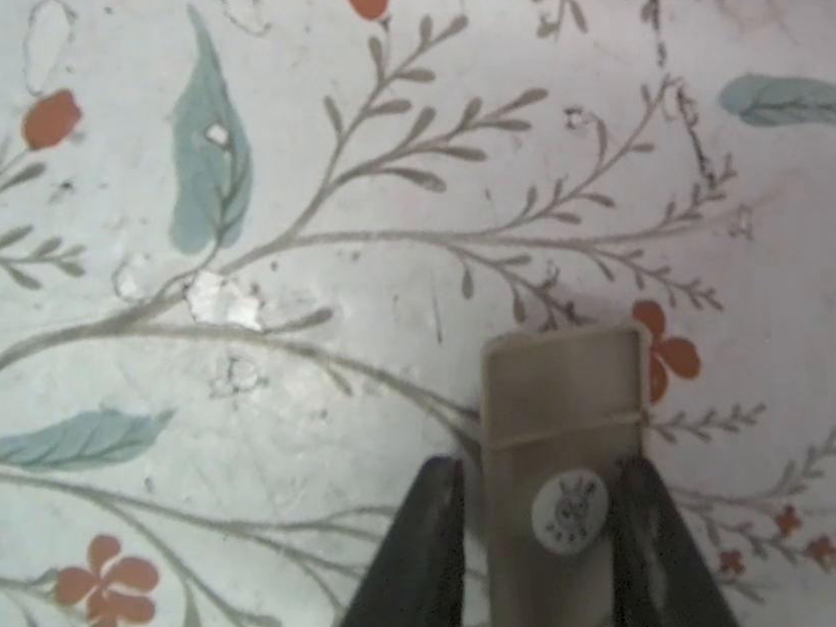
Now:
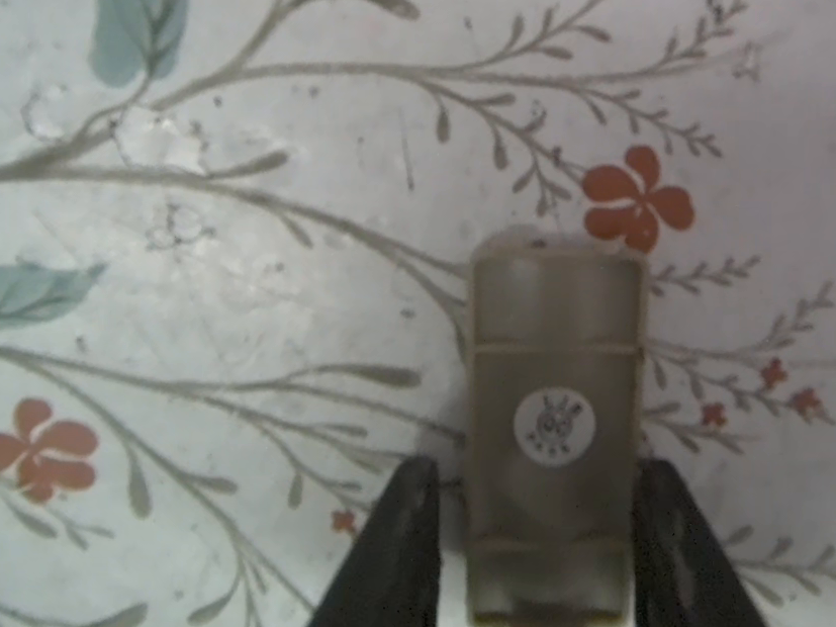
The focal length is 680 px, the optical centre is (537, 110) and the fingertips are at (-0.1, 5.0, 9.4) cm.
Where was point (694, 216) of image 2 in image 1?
[701, 366]
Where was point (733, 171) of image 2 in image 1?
[734, 323]
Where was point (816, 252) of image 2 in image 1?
[820, 399]
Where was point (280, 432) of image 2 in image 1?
[321, 571]
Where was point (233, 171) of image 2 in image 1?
[285, 327]
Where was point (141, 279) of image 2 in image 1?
[203, 424]
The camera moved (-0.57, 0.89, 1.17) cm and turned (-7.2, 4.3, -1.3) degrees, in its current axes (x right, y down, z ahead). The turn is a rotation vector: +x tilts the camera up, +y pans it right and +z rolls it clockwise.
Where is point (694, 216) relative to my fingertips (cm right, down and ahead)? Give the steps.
Match in image 1: (701, 366)
Lens distortion: small
With the camera's turn undone = (701, 366) rotated by (7.2, -4.3, 1.3) degrees = (638, 272)
Shift in x = 638 - 694 = -56 px
Pixels from centre = 638 - 537 = 101 px
Depth = (focal length · move right - pixels from centre · move ahead) / shift = (680 · (-0.57) - 101 · 1.17) / (-56) = (-387.6 - 118.17) / (-56) = -505.77 / (-56) = 9.0 cm
Right of the camera = (x - centre x) · depth / focal length = (694 - 537) · 9.0 / 680 = 2.1 cm
Down from the camera = (y - centre y) · depth / focal length = (216 - 110) · 9.0 / 680 = 1.4 cm
From the fingertips = (right, down, depth) - fingertips = (2.1, 1.4, 9.0) - (-0.1, 5.0, 9.4) = (2.2, -3.6, -0.4) cm
Would closing now pinch that exact spot? no
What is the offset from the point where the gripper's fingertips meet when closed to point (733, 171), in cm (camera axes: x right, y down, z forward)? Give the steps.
Match in image 1: (734, 323)
Lens distortion: small
With the camera's turn undone = (734, 323) rotated by (7.2, -4.3, 1.3) degrees = (671, 233)
Shift in x = 671 - 733 = -62 px
Pixels from centre = 671 - 537 = 134 px
Depth = (focal length · move right - pixels from centre · move ahead) / shift = (680 · (-0.57) - 134 · 1.17) / (-62) = (-387.6 - 156.78) / (-62) = -544.38 / (-62) = 8.8 cm
Right of the camera = (x - centre x) · depth / focal length = (733 - 537) · 8.8 / 680 = 2.5 cm
Down from the camera = (y - centre y) · depth / focal length = (171 - 110) · 8.8 / 680 = 0.8 cm
From the fingertips = (right, down, depth) - fingertips = (2.5, 0.8, 8.8) - (-0.1, 5.0, 9.4) = (2.6, -4.2, -0.6) cm
Would closing now pinch that exact spot? no
